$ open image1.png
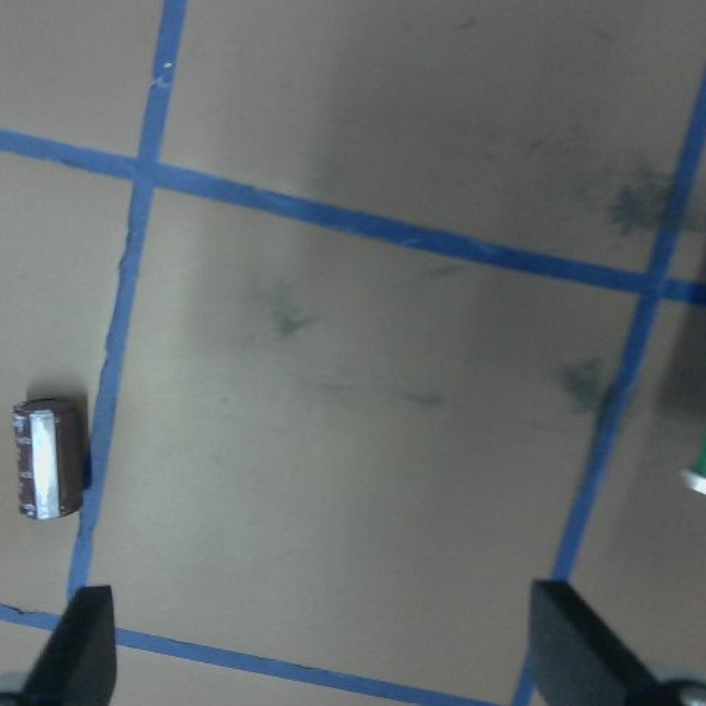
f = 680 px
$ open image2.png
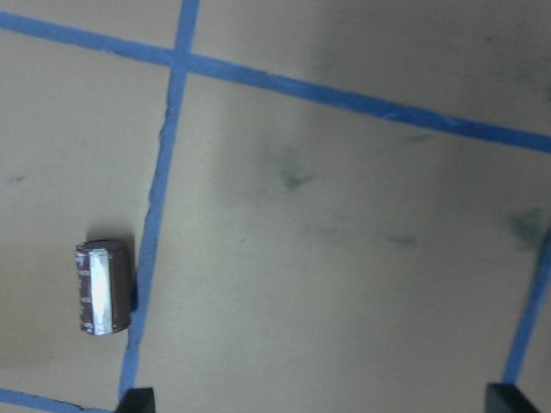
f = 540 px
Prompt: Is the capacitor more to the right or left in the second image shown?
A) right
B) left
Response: B)

